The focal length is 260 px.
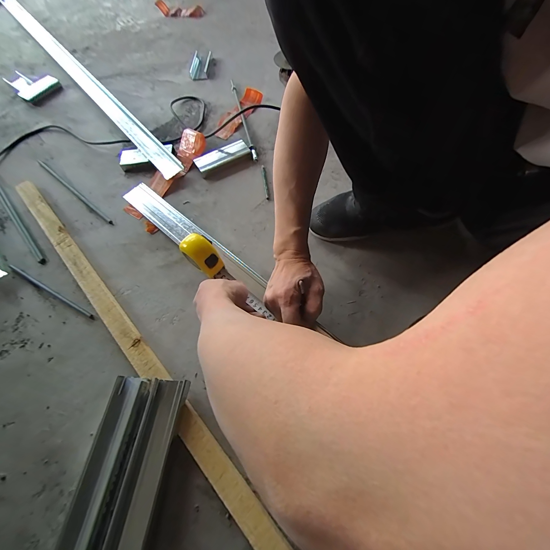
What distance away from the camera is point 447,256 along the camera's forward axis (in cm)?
46.7

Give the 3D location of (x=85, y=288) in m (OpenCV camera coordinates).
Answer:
(-0.336, 0.024, 0.466)

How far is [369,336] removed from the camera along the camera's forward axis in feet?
1.420

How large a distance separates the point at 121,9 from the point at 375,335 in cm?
145.2

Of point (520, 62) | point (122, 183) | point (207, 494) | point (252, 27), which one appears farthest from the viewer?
point (252, 27)

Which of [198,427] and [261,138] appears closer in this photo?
[198,427]

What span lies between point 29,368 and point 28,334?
2.42 inches

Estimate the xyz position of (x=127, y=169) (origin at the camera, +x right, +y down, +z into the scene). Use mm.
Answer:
(-347, -248, 619)

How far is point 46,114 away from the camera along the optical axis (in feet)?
2.378

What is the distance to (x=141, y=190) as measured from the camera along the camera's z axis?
0.557 metres

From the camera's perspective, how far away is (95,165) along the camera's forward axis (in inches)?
24.62

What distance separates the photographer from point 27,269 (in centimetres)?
50.4

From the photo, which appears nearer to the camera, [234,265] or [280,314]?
[280,314]

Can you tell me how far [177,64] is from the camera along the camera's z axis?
0.802m

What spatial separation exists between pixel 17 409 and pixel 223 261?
15.23 inches

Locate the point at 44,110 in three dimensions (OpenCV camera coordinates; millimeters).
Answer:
(-641, -458, 733)

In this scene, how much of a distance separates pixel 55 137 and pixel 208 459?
851 mm

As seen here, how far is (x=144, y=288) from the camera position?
19.33 inches

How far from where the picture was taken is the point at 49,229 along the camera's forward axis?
1.703ft

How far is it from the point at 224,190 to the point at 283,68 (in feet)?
1.118

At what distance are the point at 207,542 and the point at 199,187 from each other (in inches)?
23.44

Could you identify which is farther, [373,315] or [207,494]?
[373,315]

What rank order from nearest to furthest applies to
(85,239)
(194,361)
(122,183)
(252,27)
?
(194,361) → (85,239) → (122,183) → (252,27)
